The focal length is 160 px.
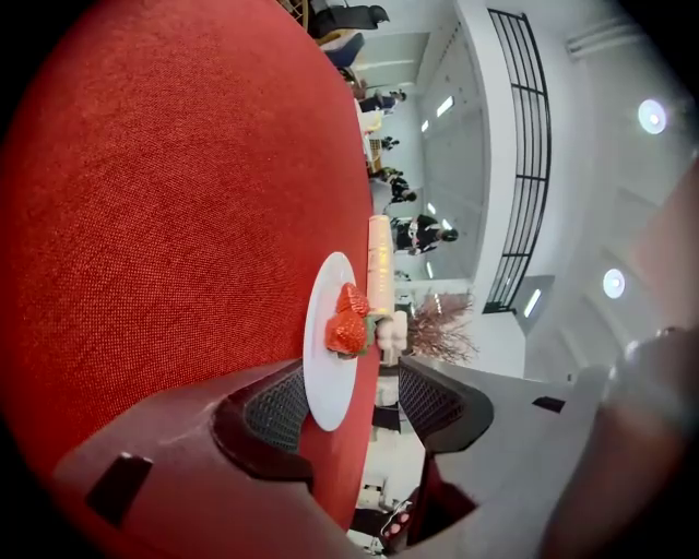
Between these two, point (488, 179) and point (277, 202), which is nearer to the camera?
point (277, 202)

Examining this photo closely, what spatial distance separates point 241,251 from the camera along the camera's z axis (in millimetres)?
64

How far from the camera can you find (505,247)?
245.2 centimetres

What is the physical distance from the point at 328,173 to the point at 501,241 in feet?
11.446

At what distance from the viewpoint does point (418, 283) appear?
348.6cm

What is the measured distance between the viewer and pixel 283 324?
0.090 m

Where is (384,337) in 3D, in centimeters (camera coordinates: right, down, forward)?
(7.9, 15.5, 40.5)

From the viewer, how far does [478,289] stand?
9.844 ft

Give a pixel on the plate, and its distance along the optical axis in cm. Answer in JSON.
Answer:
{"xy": [326, 360], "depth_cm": 12.6}

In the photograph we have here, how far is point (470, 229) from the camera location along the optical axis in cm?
296.8

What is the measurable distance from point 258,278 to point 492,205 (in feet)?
10.613

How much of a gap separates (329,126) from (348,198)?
0.319 feet

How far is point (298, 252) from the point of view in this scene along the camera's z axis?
0.107 metres

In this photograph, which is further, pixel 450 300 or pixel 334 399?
pixel 450 300

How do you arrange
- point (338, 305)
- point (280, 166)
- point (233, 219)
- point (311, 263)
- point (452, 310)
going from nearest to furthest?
point (233, 219)
point (280, 166)
point (311, 263)
point (338, 305)
point (452, 310)

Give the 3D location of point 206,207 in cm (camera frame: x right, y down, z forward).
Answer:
(-5.5, -2.6, 4.7)

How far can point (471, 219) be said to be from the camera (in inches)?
113.50

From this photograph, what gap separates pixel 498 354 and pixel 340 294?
12.662ft
